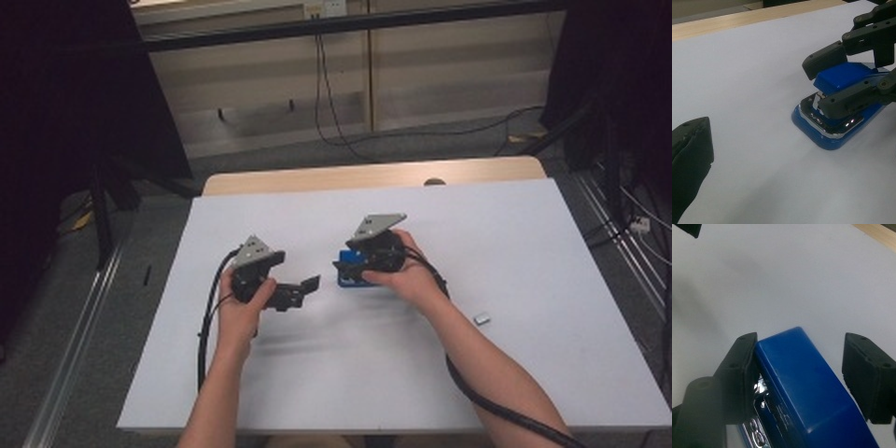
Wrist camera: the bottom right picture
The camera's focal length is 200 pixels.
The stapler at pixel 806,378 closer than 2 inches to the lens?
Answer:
no
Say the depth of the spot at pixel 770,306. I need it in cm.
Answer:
18.6 centimetres
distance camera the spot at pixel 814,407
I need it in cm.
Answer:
7.3 centimetres
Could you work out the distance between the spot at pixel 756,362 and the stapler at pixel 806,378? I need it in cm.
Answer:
2.0 centimetres
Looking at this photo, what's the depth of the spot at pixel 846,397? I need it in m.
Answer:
0.071 metres
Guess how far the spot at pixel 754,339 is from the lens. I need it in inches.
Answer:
3.5 inches
